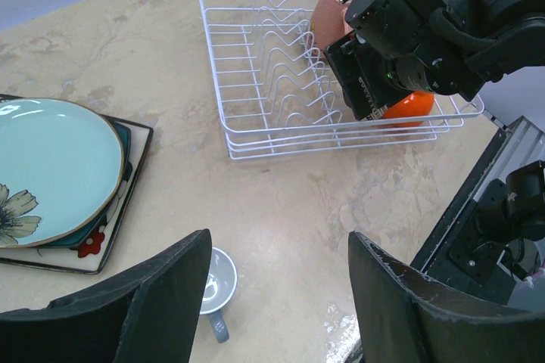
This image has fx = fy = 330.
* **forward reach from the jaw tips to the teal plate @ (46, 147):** 223 mm.
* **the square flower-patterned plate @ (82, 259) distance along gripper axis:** 105 mm.
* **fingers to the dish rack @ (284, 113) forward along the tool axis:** 377 mm.
